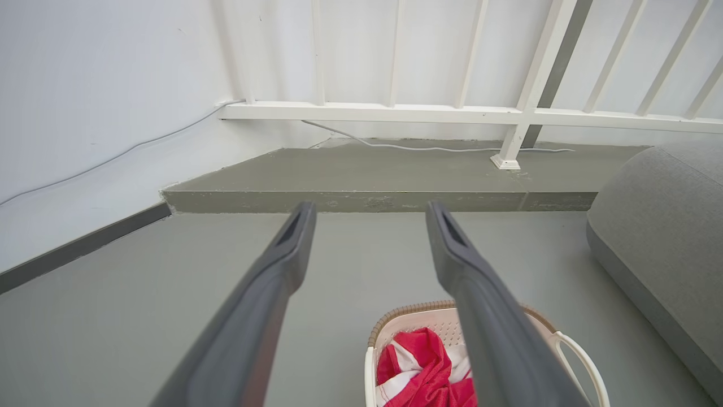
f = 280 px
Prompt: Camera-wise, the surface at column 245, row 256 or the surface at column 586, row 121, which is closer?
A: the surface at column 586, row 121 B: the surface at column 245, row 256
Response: B

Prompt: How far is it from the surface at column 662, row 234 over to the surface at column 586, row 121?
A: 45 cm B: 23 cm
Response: A

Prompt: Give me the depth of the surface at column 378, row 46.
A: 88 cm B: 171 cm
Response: A

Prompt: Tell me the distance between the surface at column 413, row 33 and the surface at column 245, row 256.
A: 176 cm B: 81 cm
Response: B

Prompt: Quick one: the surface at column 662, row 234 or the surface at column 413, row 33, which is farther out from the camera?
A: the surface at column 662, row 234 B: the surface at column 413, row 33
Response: B

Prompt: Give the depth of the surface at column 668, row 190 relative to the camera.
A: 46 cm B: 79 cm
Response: A

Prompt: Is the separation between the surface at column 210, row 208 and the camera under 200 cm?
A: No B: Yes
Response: B

